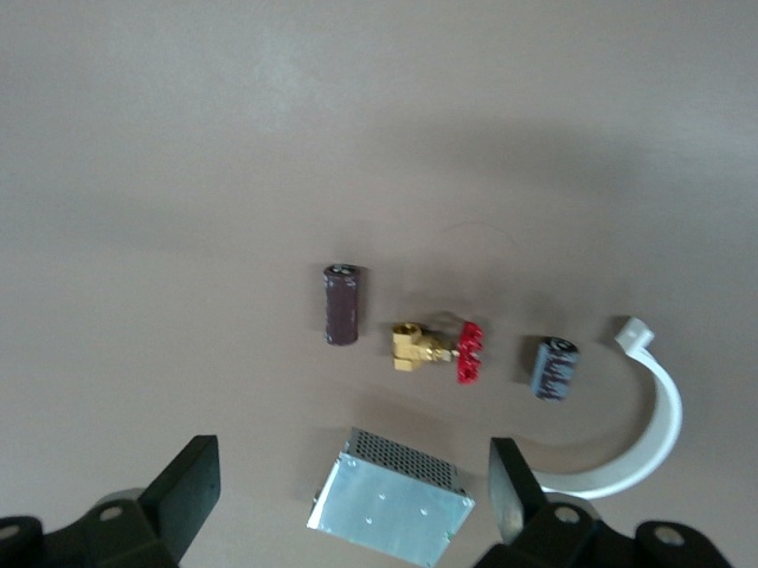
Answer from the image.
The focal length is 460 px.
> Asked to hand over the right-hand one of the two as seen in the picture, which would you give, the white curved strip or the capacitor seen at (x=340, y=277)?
The white curved strip
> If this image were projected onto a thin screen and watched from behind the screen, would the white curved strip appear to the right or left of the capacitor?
Left
